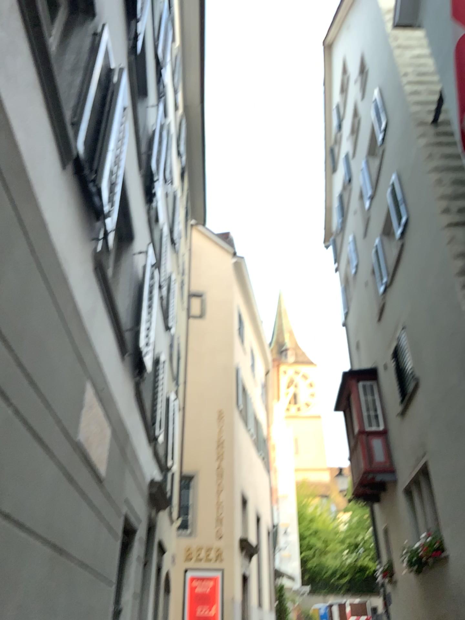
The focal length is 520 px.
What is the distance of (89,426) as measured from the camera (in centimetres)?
371

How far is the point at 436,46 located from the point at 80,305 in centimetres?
288

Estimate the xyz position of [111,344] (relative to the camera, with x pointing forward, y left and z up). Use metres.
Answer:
(4.40, 1.03, -0.30)

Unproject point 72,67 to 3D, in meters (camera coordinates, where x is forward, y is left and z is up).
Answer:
(3.27, 1.00, 1.50)

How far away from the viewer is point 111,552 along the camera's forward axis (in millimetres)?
4398

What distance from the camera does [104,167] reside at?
12.1 ft

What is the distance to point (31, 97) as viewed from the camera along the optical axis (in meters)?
2.38

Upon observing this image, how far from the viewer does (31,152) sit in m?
2.40

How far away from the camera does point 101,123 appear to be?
3.59 metres

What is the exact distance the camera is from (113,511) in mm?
4445

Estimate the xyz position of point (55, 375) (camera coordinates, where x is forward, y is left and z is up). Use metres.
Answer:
(2.84, 0.97, -0.36)

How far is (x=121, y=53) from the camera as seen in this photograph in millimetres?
4570

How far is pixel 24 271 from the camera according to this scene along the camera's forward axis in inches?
90.4

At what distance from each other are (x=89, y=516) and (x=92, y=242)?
193 centimetres

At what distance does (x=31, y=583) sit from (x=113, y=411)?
198cm
